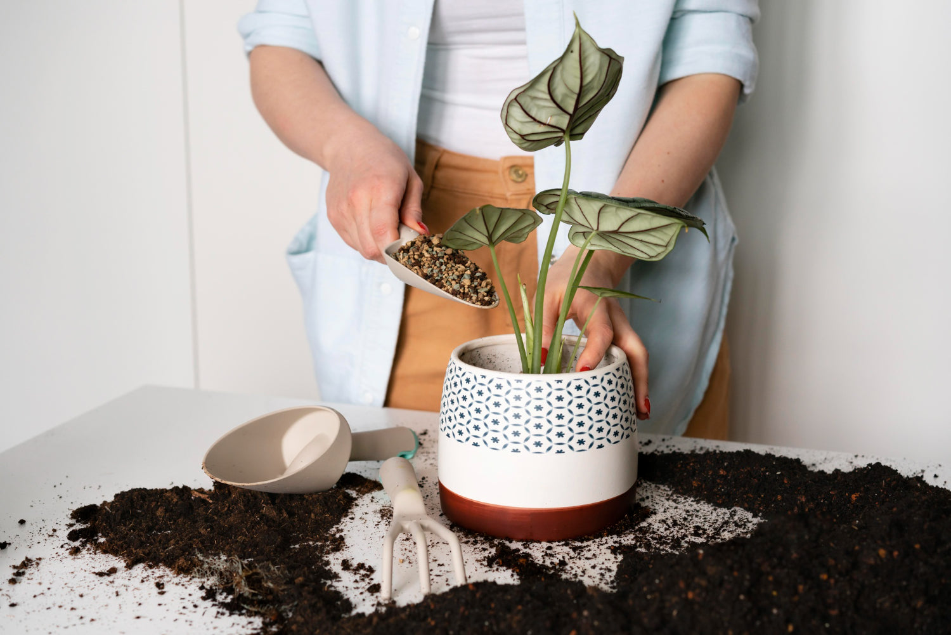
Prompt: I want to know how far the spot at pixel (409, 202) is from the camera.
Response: Looks like 92 cm.

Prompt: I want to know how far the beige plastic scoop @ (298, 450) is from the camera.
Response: Looks like 87 cm.

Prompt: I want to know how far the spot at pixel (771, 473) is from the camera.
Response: Looks like 85 cm.

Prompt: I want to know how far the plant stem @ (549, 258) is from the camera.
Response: Looks like 74 cm.

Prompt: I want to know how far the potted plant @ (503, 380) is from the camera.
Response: Looks like 72 cm.

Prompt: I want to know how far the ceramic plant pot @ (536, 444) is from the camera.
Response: Looks like 73 cm.

